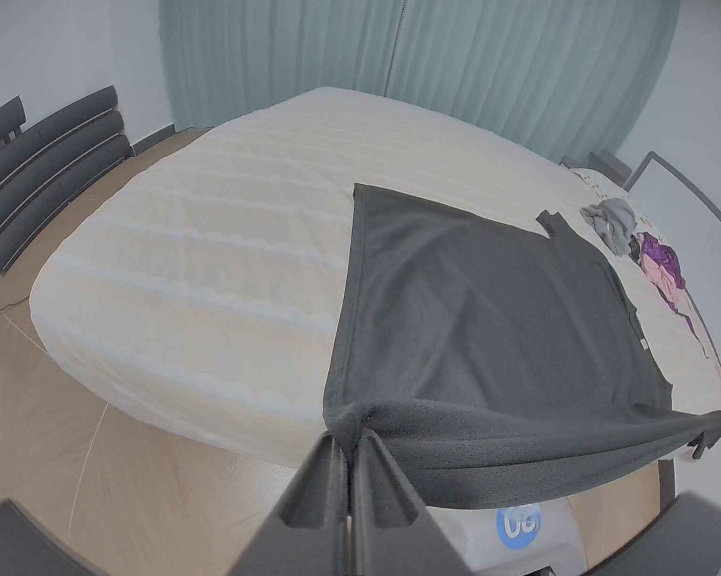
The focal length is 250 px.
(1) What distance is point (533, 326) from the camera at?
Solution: That's 257 millimetres.
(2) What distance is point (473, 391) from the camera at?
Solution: That's 194 millimetres.
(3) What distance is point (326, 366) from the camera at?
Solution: That's 192 millimetres.
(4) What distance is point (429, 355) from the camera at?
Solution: That's 210 millimetres.
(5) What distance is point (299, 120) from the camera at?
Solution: That's 587 millimetres.
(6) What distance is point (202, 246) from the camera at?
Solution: That's 242 millimetres.
